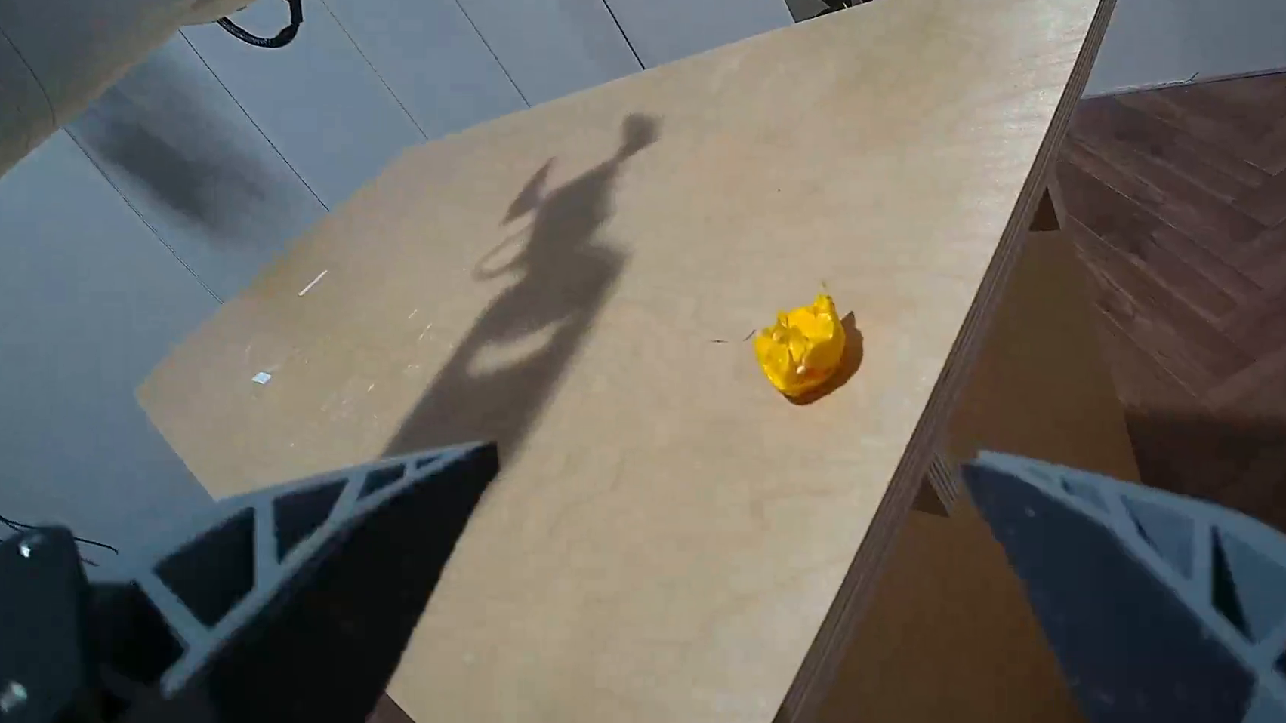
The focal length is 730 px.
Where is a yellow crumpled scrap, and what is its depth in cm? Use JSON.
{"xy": [808, 348], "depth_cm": 27.4}
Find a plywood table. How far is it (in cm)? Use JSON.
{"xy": [612, 601], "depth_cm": 25.2}
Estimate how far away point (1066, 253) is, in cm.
57.1
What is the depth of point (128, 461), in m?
1.71
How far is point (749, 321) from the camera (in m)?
0.34
